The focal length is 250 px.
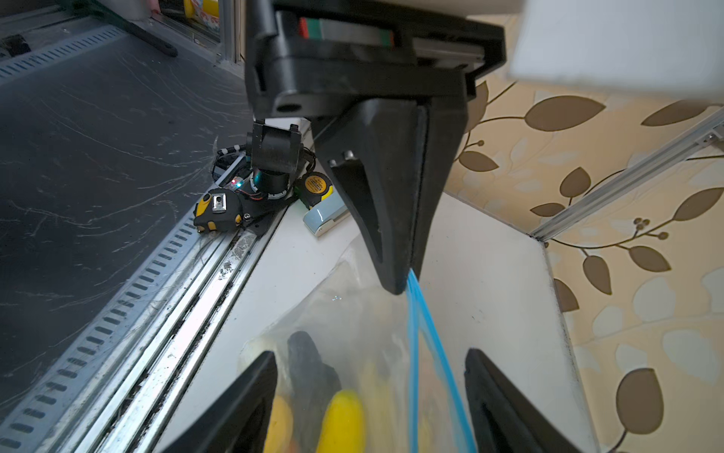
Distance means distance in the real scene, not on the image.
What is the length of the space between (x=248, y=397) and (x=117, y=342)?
0.367 metres

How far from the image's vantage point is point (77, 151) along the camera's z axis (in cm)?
39.3

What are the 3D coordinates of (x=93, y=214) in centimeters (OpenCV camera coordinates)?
(-39.5, -0.7, 35.9)

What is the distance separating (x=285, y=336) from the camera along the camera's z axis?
1.221 ft

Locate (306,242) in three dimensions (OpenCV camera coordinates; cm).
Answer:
(-12.1, 3.9, 47.2)

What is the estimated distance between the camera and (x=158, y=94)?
509mm

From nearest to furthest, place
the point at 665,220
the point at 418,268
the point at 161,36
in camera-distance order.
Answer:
the point at 418,268
the point at 665,220
the point at 161,36

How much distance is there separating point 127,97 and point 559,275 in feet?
3.601

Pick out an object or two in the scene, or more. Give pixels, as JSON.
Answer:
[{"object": "zipper", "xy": [413, 333]}]

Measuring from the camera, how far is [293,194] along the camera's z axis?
0.506 meters

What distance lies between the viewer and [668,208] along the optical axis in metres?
0.558

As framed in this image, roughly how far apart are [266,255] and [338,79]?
405 millimetres

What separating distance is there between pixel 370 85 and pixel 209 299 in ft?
1.297

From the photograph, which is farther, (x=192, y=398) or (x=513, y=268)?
(x=513, y=268)

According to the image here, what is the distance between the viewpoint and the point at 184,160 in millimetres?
456

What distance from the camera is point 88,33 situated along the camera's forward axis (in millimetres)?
518

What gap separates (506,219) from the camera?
2.760 feet

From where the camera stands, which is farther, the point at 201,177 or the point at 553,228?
the point at 553,228
